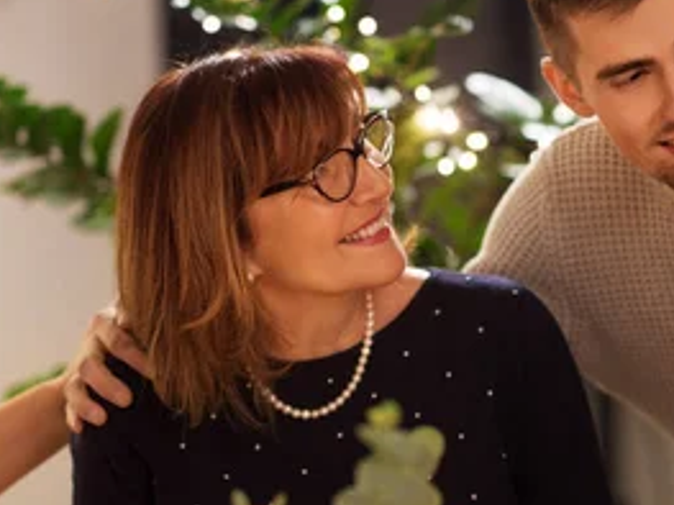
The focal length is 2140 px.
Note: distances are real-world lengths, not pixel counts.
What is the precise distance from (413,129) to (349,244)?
132cm

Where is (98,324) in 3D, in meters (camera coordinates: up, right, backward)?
(-0.09, -0.29, -2.60)

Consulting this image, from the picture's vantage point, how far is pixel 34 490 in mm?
5088

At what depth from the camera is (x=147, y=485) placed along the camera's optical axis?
253cm

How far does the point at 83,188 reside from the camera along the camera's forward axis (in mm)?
4033

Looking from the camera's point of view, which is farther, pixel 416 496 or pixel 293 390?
pixel 293 390

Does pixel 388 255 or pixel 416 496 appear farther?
pixel 388 255

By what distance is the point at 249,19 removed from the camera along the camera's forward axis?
376cm

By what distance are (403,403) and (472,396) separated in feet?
0.27

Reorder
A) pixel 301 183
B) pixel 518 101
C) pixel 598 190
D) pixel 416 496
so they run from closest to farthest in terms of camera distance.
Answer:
pixel 416 496 < pixel 301 183 < pixel 598 190 < pixel 518 101

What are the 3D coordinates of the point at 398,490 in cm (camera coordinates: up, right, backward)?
(-16, 4, -142)

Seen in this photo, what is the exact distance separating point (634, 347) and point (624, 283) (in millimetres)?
97

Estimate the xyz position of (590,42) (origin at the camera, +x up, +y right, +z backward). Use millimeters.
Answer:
(256, 309, -2597)

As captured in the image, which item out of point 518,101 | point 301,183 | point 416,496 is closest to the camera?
point 416,496

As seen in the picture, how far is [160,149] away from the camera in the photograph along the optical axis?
8.14ft

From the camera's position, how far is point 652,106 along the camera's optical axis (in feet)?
8.48

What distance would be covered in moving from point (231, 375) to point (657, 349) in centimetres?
67

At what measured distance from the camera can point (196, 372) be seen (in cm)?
249

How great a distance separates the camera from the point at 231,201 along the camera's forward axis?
2444mm

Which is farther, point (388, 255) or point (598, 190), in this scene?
point (598, 190)

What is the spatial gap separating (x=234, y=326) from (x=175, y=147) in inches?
8.6

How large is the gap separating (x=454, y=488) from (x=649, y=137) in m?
0.51

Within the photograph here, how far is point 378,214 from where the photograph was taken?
2.44 metres
